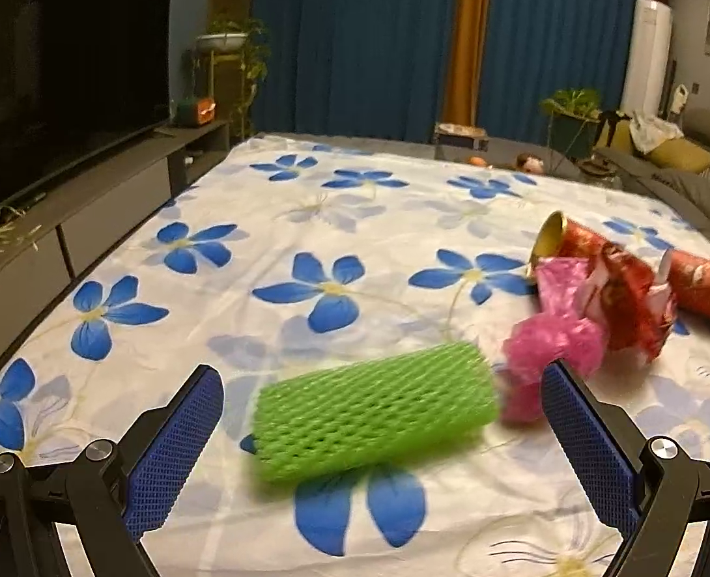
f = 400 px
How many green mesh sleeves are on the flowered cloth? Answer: Just one
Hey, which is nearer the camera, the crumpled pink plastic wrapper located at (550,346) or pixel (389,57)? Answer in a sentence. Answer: The crumpled pink plastic wrapper located at (550,346) is closer.
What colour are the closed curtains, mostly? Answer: Blue
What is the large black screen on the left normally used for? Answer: It is used for watching shows and films.
